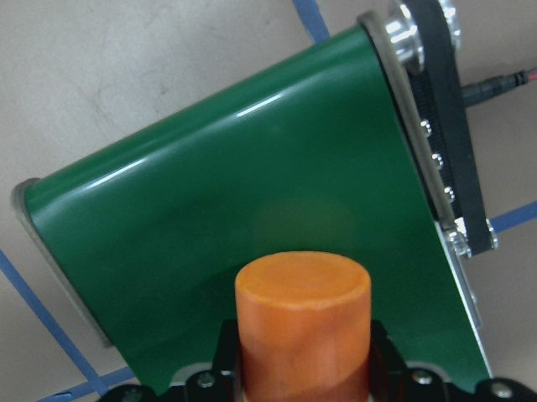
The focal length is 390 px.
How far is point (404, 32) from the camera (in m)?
0.129
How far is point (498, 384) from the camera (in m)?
0.103
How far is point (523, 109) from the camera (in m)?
0.201
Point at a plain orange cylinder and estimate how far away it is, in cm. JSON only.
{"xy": [304, 301], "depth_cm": 12.1}
